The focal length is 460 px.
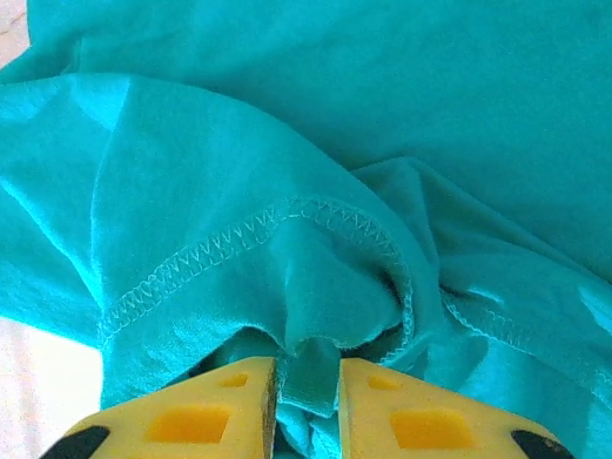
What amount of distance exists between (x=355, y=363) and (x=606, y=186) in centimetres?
10.4

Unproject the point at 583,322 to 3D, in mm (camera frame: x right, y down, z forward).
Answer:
(83, 28, 139)

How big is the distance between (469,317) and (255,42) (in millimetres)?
134

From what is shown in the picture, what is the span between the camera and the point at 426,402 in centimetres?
7.2

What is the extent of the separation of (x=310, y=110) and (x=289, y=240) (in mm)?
79

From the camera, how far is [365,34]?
6.68 inches

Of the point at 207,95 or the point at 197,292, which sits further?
the point at 207,95

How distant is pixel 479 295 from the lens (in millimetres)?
145

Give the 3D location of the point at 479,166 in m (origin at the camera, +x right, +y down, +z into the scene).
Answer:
(0.058, -0.021, 0.154)

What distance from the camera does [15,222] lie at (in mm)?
220

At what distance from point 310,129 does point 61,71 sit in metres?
0.141

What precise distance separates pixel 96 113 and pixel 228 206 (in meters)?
0.102

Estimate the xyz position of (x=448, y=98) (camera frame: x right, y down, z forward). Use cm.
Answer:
(4.9, -4.6, 15.8)

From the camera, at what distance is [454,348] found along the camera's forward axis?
0.150 meters

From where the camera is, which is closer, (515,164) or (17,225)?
(515,164)

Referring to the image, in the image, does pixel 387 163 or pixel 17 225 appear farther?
pixel 17 225

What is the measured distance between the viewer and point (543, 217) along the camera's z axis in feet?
0.484

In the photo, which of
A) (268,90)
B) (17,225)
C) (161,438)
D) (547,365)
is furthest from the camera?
(17,225)

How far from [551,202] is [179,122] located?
0.128 m

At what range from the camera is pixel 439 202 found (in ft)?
0.509

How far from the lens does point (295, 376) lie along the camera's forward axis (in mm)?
108

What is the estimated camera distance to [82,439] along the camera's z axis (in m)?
0.061

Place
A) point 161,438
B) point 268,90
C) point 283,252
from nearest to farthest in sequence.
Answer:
point 161,438 < point 283,252 < point 268,90
